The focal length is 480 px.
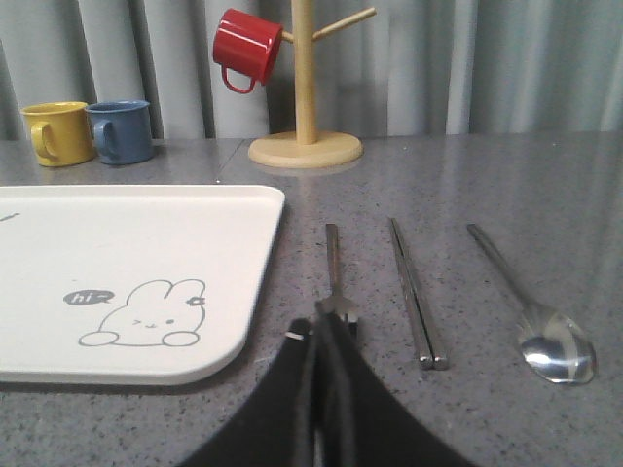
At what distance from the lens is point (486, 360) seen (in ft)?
0.814

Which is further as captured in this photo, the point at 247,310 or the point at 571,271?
the point at 571,271

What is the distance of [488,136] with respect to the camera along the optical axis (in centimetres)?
67.7

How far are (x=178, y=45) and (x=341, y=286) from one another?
19.64 inches

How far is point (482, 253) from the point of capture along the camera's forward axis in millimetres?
357

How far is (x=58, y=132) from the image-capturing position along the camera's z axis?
580mm

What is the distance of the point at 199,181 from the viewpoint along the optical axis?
0.530 metres

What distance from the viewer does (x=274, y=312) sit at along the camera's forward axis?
0.292 metres

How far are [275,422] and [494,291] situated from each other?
267 millimetres

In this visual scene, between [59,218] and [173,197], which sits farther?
[173,197]

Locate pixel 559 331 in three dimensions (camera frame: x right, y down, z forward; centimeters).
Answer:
(13.8, 6.0, 26.7)

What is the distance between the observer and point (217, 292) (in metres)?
0.312

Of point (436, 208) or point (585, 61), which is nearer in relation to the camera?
point (436, 208)

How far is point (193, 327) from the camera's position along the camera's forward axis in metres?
0.278

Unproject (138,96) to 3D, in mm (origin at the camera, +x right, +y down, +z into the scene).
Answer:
(-247, -183, 702)

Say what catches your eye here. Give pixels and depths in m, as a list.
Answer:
- shiny silver four-tined fork [334, 268]: 0.338 m
- rabbit drawing [154, 316]: 0.290 m
- speckled grey counter [545, 185]: 0.485 m
- long flat silver knife [415, 292]: 0.303 m
- oval-bowled silver spoon [531, 310]: 0.286 m
- wooden mug tree [303, 88]: 0.593 m

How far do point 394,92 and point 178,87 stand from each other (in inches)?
12.12
